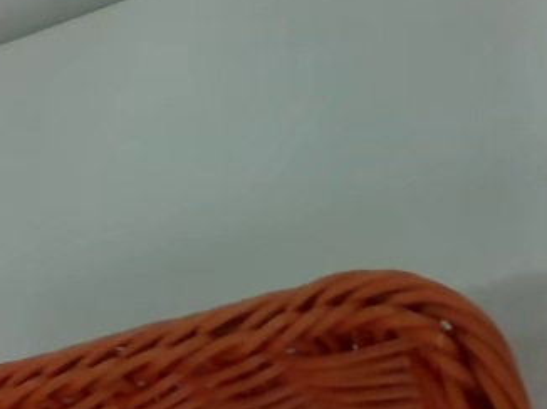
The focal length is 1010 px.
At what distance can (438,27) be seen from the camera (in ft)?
1.315

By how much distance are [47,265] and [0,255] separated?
0.108 ft

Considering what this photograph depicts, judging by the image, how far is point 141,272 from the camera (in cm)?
41.8

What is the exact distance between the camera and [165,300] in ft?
1.328

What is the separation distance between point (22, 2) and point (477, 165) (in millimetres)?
288

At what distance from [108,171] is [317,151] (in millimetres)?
108

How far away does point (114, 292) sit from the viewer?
0.421 m

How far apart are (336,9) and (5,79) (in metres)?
0.193

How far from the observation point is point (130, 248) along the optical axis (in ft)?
1.406

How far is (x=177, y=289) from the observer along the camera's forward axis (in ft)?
1.328

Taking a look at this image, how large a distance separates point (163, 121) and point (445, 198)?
14.8cm

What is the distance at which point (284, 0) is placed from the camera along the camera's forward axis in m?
0.452

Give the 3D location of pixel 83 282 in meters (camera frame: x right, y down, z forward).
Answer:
(-0.082, 0.033, 0.433)

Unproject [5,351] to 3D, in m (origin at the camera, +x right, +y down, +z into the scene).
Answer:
(-0.117, 0.064, 0.438)

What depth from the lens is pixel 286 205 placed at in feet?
1.299

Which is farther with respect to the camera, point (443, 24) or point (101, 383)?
point (443, 24)

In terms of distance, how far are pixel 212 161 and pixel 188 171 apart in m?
0.012

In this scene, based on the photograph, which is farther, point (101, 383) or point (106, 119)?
point (106, 119)

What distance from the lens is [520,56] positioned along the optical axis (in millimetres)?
375

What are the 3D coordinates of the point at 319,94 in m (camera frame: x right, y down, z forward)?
(0.019, -0.044, 0.415)
